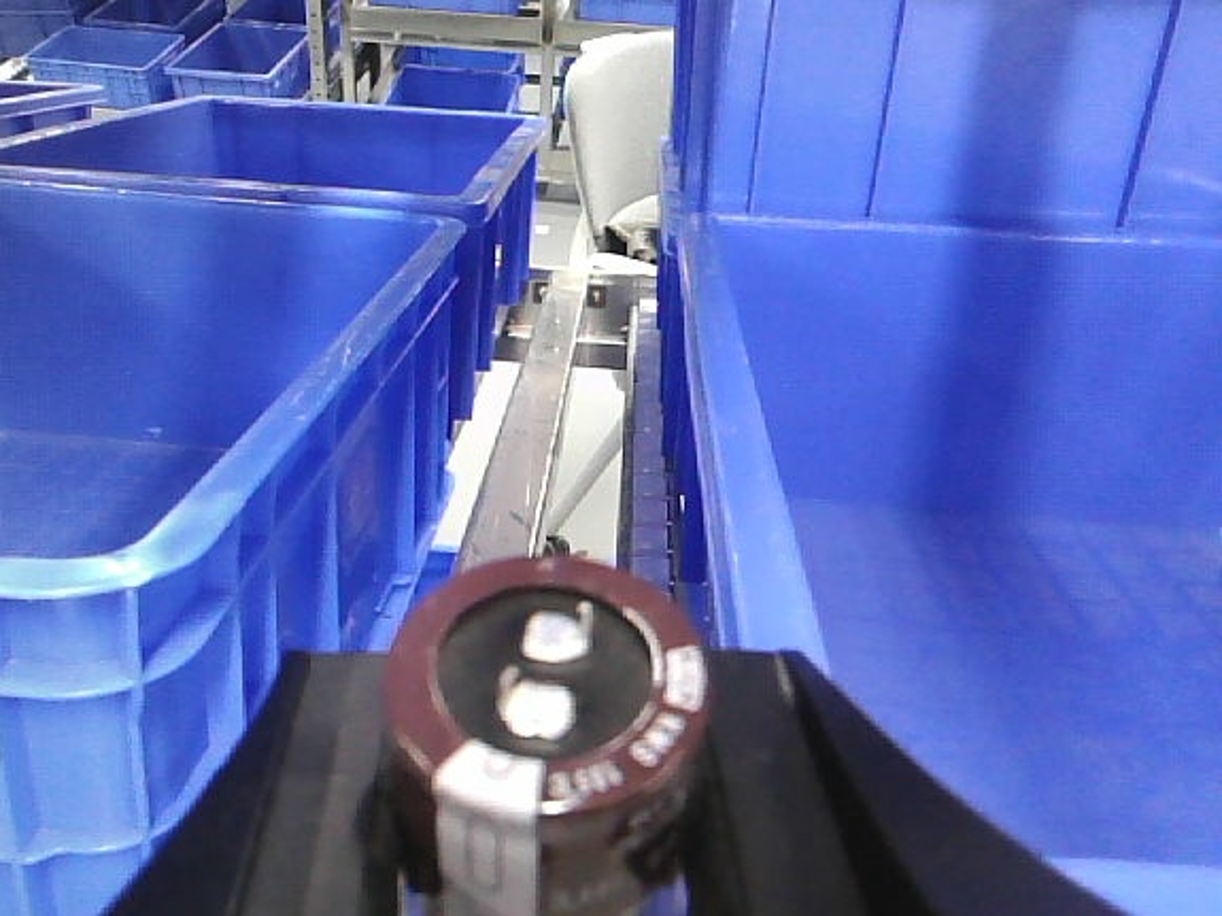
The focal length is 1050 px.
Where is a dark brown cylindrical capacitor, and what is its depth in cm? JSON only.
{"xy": [549, 676], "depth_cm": 9.3}
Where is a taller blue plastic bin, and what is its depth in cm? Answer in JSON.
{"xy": [266, 145], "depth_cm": 98.9}
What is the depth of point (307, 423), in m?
0.305
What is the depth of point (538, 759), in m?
0.087
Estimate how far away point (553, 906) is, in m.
0.089
